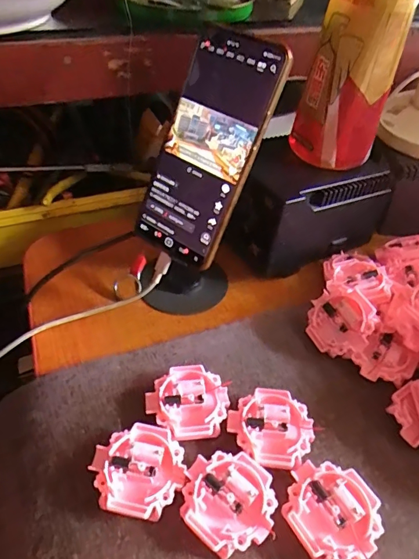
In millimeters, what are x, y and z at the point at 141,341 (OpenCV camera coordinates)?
(-55, 50, 352)

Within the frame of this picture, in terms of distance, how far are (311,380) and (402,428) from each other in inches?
2.69

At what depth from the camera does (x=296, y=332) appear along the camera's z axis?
0.359m

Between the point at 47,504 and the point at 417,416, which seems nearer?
the point at 47,504

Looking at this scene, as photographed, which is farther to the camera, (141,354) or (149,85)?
(149,85)

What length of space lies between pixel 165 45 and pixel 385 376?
1.068ft

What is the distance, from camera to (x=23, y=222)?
0.453 metres

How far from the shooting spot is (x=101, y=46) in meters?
0.358

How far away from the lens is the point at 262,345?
1.138 ft

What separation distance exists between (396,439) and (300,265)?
0.178 metres

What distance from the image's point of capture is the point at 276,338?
1.160 ft

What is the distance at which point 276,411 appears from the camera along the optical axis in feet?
0.949

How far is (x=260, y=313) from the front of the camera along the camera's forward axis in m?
0.372

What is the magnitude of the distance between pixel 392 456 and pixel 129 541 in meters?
0.174

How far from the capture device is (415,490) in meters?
0.270

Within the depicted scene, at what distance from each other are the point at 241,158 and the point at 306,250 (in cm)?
13.3

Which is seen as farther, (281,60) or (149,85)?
(149,85)

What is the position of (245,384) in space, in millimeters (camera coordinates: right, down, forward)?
(27, 79, 323)

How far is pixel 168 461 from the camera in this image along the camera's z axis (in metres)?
0.263

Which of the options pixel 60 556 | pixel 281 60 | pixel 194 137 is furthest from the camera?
pixel 194 137

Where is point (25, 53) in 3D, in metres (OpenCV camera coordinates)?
(-0.151, -0.185, 0.353)

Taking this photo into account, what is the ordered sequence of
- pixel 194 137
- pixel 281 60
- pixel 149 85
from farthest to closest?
pixel 149 85 → pixel 194 137 → pixel 281 60
